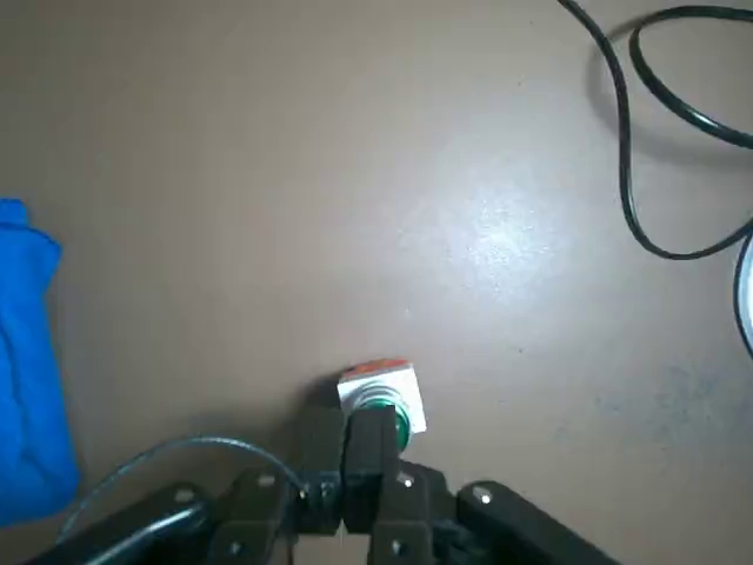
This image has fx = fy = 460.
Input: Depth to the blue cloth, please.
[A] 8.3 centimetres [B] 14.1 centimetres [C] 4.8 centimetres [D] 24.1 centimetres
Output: D
